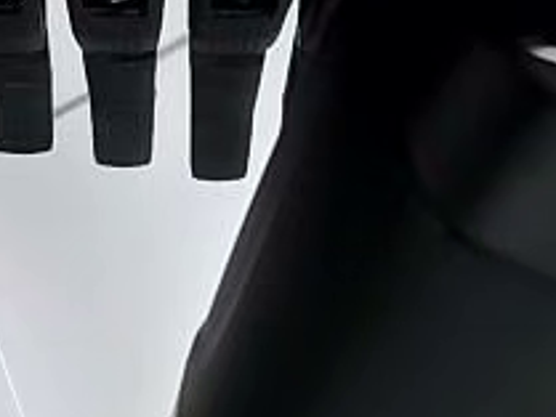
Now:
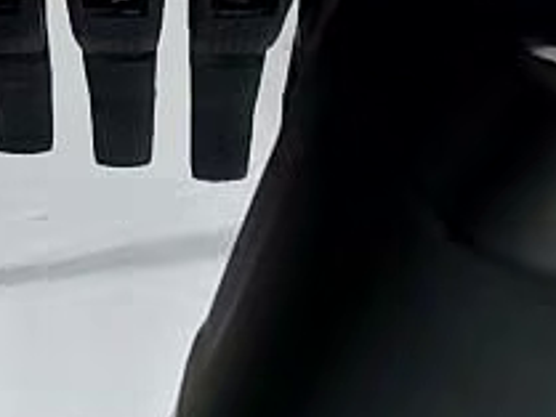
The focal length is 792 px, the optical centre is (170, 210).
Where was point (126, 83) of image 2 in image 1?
on the gripper
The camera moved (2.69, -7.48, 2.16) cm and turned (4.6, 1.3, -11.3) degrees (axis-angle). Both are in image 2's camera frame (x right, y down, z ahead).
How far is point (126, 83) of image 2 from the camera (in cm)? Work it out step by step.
Same point in image 1: it moves with the camera, so can't triangulate
Depth by eye: about 15.2 cm
